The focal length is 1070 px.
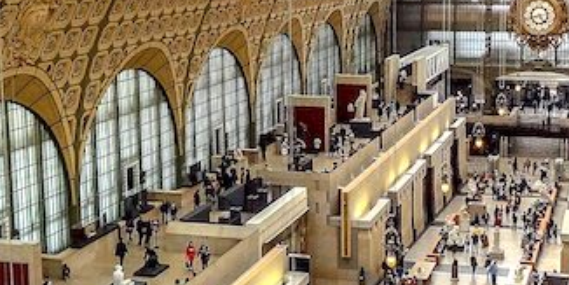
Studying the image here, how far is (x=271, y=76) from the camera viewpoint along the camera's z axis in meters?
54.3

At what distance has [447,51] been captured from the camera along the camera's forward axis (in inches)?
2794

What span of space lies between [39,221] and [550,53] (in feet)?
149

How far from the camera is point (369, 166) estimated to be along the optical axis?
1652 inches

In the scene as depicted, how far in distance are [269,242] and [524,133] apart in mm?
34517

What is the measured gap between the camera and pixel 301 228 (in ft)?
128

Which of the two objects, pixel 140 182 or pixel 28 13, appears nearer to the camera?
pixel 28 13

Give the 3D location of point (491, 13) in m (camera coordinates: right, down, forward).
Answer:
(13.99, -8.72, 71.46)

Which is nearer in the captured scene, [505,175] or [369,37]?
[505,175]

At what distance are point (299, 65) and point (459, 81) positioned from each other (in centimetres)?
1867

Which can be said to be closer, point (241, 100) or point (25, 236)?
point (25, 236)

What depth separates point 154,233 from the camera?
116 feet

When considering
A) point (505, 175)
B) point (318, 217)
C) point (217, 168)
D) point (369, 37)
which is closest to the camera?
point (318, 217)

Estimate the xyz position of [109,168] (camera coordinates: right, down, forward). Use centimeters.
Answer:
(-620, 91, 3839)

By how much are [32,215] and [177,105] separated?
10.0m

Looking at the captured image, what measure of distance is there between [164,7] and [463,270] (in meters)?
15.4

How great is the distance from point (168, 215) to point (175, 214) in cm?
47

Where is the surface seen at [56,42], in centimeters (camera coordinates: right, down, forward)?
(-694, -305, 3288)

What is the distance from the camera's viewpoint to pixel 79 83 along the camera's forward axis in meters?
35.2

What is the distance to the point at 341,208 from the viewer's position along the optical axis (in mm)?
38641

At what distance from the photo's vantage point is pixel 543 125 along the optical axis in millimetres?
63541

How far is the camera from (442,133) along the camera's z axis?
5620 centimetres

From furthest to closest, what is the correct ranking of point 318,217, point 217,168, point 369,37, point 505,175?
1. point 369,37
2. point 505,175
3. point 217,168
4. point 318,217
